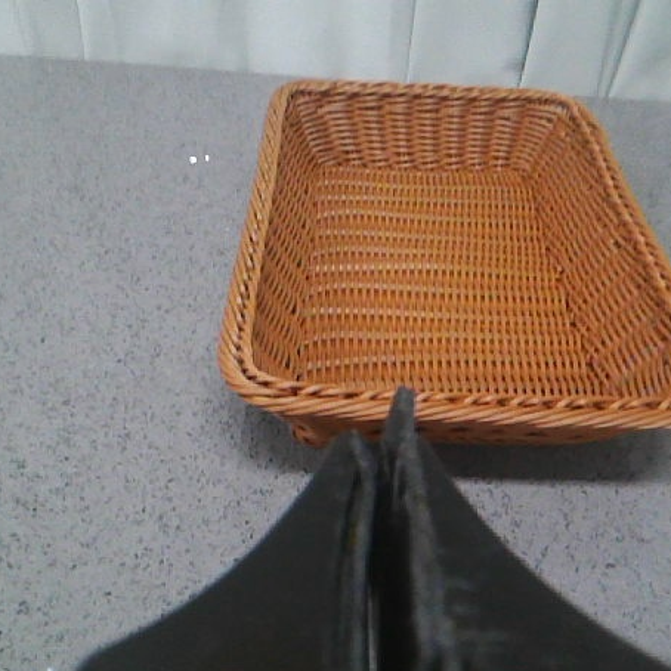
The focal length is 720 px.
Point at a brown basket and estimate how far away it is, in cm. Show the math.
Location: (266, 235)
Opposite edges: (235, 263), (668, 263)
Span in the image = 668 - 235 = 433 px
Real span ~ 24.3 cm
Depth = focal length * real span / span in the image = 720 * 24.3 / 433 = 40.4 cm
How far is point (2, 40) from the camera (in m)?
0.703
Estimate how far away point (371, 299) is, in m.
0.457
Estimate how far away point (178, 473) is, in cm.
36.2
